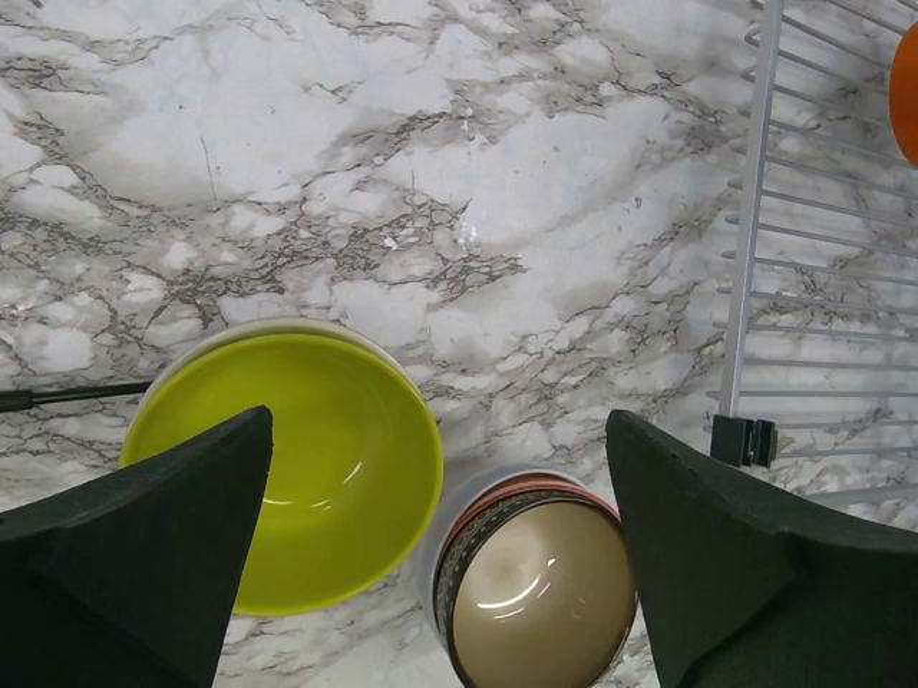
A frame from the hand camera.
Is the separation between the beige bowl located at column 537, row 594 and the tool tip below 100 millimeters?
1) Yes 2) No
2

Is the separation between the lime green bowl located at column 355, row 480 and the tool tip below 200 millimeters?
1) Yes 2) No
1

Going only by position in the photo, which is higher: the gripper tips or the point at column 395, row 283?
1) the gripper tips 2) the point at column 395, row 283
2

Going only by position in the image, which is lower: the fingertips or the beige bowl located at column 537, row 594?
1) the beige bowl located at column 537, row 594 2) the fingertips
1

